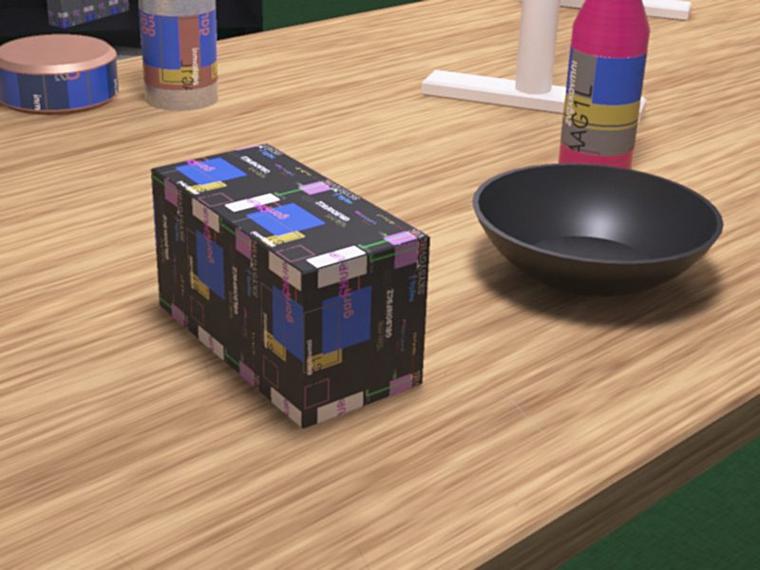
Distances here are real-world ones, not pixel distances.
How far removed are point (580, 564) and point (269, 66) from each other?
1.065 meters

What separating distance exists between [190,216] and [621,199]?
0.257 metres

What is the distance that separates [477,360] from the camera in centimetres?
53.5

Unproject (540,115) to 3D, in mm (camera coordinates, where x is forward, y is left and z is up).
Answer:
(840, -114, 121)

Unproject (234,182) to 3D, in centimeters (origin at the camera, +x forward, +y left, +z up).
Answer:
(52.5, 6.5, 4.6)

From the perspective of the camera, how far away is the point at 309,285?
1.484 feet

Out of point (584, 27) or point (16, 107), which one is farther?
point (16, 107)

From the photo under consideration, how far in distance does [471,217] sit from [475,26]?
1.382 feet

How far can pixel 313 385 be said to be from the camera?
47.5cm

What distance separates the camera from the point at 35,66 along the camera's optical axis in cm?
79.3

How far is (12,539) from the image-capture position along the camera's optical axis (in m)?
0.416

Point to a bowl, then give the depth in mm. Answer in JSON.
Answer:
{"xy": [596, 226], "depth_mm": 651}

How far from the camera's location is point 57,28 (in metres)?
2.196

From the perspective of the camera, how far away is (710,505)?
186.5 centimetres

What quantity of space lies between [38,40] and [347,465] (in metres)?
0.513

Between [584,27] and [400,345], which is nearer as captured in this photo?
[400,345]

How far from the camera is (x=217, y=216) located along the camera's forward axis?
0.495 meters

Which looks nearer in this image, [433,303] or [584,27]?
[433,303]
